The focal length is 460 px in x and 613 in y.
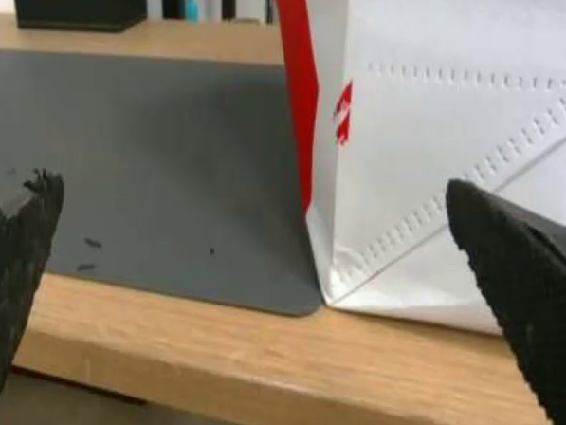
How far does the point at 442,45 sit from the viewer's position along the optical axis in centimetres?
22.5

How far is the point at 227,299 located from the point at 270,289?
0.027 metres

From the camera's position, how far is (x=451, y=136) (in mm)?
236

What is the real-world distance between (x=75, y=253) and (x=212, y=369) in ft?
0.385

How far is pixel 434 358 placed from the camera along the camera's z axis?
26.1cm

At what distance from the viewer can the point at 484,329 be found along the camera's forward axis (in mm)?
265

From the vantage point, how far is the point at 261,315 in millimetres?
269

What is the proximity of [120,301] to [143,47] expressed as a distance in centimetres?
47.2

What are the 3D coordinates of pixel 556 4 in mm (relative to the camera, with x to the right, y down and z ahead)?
(115, -67, 210)

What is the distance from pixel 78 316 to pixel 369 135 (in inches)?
7.08

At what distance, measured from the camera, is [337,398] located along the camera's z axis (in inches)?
9.43

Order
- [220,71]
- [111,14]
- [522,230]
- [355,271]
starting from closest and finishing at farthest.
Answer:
1. [522,230]
2. [355,271]
3. [220,71]
4. [111,14]

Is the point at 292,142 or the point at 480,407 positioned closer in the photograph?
the point at 480,407

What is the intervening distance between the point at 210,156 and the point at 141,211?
3.55 inches

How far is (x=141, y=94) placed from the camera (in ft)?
1.668

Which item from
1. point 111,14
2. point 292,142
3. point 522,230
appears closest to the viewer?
point 522,230

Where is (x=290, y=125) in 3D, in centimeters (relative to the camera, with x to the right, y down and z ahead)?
(0.6, -6.5, 46.3)

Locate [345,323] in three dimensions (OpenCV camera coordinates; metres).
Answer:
(0.034, 0.047, 0.273)

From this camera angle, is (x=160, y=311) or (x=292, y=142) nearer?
(x=160, y=311)

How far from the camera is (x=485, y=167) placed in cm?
23.7

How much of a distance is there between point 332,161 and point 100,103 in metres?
0.326

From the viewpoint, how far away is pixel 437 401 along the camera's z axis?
0.795ft

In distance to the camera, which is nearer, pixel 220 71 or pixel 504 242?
pixel 504 242
